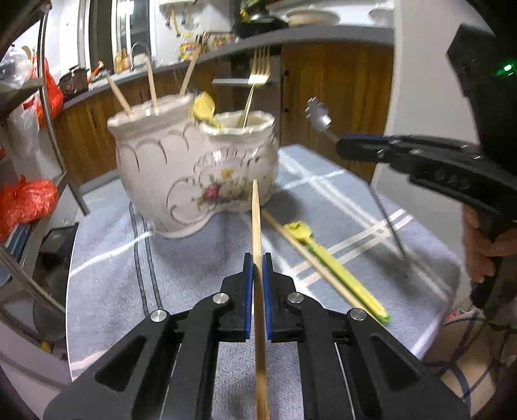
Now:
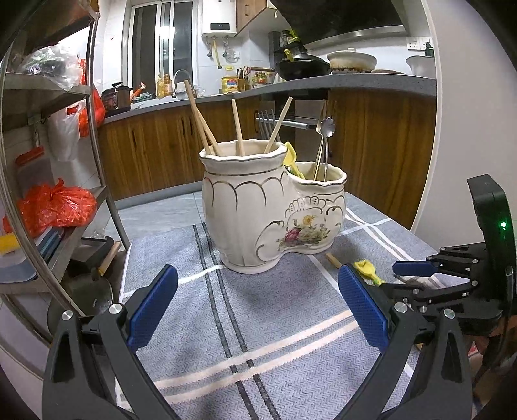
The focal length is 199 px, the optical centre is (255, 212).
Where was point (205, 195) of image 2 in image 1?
[116, 162]
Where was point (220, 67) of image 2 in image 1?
[178, 35]
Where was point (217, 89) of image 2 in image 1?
[176, 56]
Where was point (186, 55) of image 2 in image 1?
[144, 28]
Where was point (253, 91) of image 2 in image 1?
[209, 55]
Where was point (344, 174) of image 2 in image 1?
[271, 121]
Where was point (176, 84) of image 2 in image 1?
[134, 58]
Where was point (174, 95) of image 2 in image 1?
[131, 69]
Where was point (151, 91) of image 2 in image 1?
[109, 68]
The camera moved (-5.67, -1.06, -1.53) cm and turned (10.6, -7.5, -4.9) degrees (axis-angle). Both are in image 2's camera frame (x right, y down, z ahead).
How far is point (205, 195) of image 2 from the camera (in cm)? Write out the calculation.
In image 1: (116, 162)
Lens distortion: too large to triangulate
Depth by eye ≈ 18.3 cm
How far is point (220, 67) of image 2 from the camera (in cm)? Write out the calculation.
In image 1: (178, 35)
Lens distortion: too large to triangulate
Depth by eye ≈ 164.7 cm
